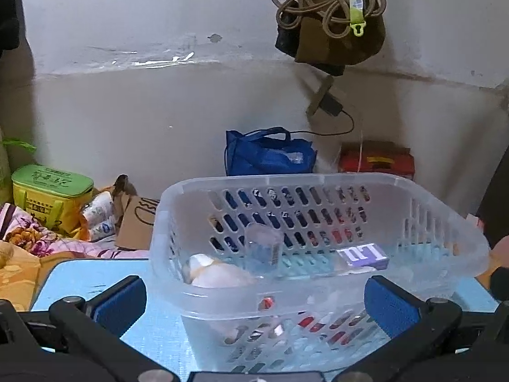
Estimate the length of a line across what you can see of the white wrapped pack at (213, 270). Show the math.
Actual span ≈ 5.1 cm
Endpoints: (188, 270), (248, 272)
Span in the image = √((248 − 188)² + (272 − 270)²) = 60 px
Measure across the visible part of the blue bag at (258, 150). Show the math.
Actual span ≈ 26.7 cm
Endpoints: (224, 152), (314, 149)
Span in the image = √((314 − 224)² + (152 − 149)²) = 90 px
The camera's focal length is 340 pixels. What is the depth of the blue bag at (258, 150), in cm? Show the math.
Distance from the camera = focal length × actual span ÷ span in the image = 340 × 26.7 ÷ 90 = 100.9 cm
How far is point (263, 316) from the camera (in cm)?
19.9
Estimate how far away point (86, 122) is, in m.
0.973
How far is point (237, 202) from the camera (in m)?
0.364
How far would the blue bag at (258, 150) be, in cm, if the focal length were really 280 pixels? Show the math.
Distance from the camera = focal length × actual span ÷ span in the image = 280 × 26.7 ÷ 90 = 83.1 cm
